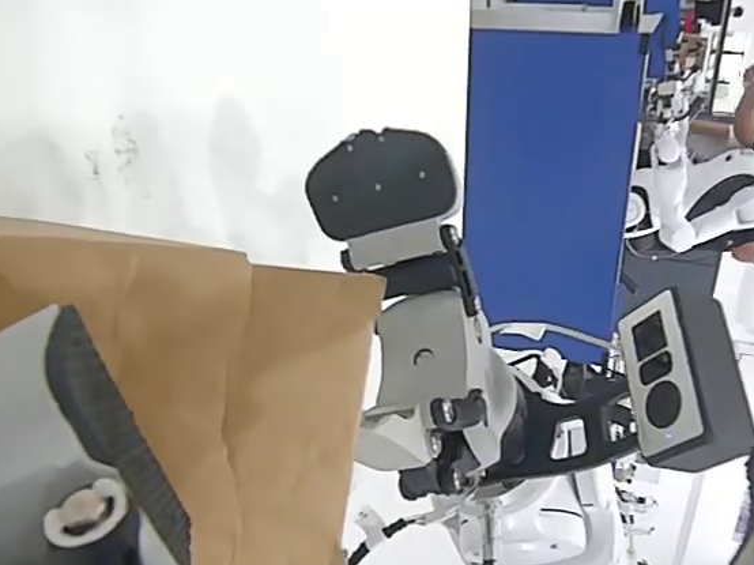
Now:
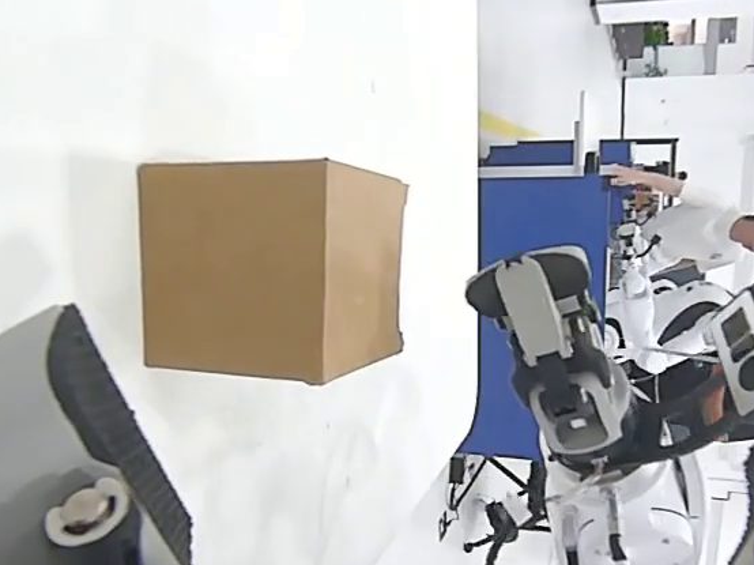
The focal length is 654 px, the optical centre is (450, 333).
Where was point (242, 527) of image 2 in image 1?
out of view
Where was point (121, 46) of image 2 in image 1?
out of view
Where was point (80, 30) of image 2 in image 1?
out of view
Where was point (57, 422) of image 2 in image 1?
on the gripper
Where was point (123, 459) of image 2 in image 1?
on the gripper
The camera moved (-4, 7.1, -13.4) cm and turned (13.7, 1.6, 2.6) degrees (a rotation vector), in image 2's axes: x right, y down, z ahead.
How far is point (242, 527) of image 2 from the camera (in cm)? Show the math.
Same point in image 1: out of view, so can't triangulate
Depth by eye ≈ 33.4 cm
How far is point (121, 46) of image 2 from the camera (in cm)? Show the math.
Same point in image 1: out of view, so can't triangulate
Depth by eye ≈ 23.7 cm
